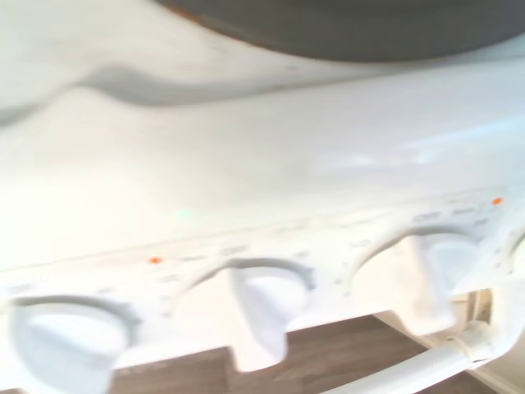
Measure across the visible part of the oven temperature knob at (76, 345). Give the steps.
Actual size ≈ 4.2 cm
Edge pixels: (10, 345), (130, 345)
Size in the image = 130 − 10 = 120 px
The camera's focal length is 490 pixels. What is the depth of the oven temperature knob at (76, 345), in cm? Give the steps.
Distance from the camera = focal length × actual size ÷ size in the image = 490 × 4.2 ÷ 120 = 17.1 cm
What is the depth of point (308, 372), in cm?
105.8
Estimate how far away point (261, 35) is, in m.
0.15
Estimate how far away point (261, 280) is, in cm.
17.4
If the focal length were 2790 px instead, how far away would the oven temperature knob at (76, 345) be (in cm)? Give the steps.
Distance from the camera = focal length × actual size ÷ size in the image = 2790 × 4.2 ÷ 120 = 97.7 cm
